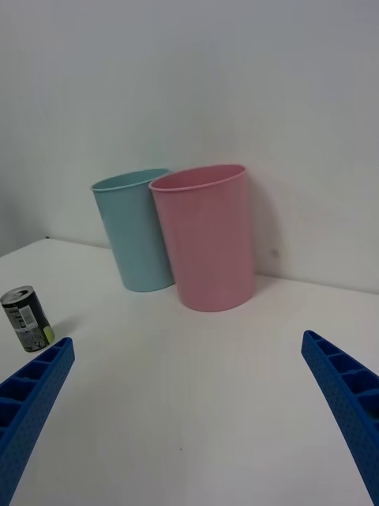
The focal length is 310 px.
To group a napkin with the light blue bin located at x=128, y=211, which side of the photo, right or left, should it be placed on? Answer: left
Which way, left or right, should you tell someone standing in front of the camera and facing it to turn so the light blue bin located at x=128, y=211 is straight ahead? Answer: right
